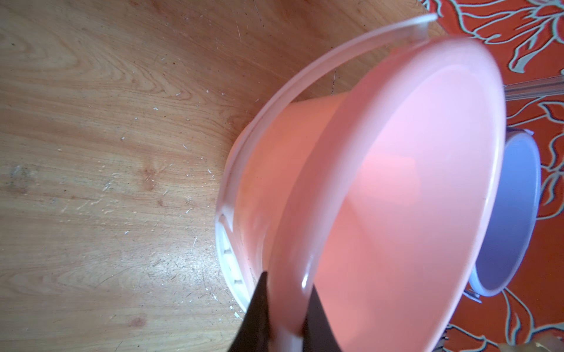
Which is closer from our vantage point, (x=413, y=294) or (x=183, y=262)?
(x=413, y=294)

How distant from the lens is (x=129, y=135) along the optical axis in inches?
8.62

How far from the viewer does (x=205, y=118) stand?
250mm

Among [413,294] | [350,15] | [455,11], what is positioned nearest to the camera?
[413,294]

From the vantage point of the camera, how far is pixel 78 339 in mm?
221

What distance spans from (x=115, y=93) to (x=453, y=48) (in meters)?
0.28

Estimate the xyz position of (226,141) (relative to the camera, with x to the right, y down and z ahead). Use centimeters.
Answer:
(-7.8, -3.6, 26.5)

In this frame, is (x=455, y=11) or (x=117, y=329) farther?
(x=455, y=11)

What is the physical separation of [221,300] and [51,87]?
11.85 inches

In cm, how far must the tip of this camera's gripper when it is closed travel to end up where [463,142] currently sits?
15.2

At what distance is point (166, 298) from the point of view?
25.6 cm

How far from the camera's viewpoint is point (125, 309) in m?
0.24

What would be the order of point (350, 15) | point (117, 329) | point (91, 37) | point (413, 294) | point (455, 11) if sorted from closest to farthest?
point (413, 294) → point (91, 37) → point (117, 329) → point (350, 15) → point (455, 11)

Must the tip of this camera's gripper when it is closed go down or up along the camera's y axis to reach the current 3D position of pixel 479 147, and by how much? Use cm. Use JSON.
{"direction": "up", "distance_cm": 6.6}

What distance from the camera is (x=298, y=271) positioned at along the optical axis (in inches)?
2.44

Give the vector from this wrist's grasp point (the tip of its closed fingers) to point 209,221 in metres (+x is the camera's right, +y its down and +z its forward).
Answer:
(-0.103, 0.015, 0.173)

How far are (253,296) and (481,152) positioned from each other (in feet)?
0.58

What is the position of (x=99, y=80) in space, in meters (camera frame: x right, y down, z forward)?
(-0.191, -0.087, 0.203)

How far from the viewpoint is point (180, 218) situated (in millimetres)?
251

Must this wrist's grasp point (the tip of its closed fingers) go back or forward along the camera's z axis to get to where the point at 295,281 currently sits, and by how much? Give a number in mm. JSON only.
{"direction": "back", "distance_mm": 33}

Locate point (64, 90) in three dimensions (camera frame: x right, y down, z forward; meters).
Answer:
(-0.216, -0.073, 0.192)

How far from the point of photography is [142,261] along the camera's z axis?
0.783 ft

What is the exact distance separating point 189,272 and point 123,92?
0.718 ft

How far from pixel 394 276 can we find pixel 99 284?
316 mm

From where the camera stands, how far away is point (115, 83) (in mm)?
208

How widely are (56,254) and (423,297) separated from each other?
359 mm

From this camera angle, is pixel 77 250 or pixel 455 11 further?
pixel 455 11
